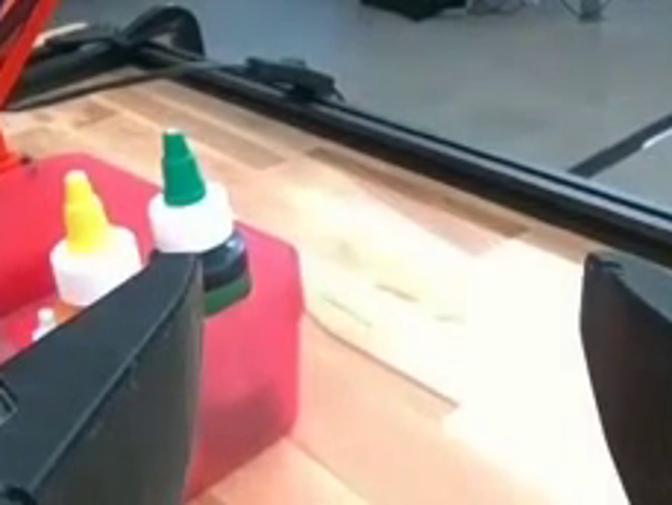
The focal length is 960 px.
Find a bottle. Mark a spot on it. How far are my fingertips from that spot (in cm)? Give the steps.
Where the fingertips would meet: pixel (413, 312), depth ≈ 10.9 cm
Bottle: pixel (192, 215), depth ≈ 31.8 cm
Ahead = object depth − fingertip depth = 31.8 − 10.9 = 20.9 cm
Right of the fingertips ≈ -5.3 cm
Down from the fingertips ≈ 0.3 cm
Straight-line distance = √(ahead² + right² + down²) = √(20.9² + (-5.3)² + 0.3²) = 21.6 cm
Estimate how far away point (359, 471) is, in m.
0.334
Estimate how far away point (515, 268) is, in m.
0.440
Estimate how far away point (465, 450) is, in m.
0.337
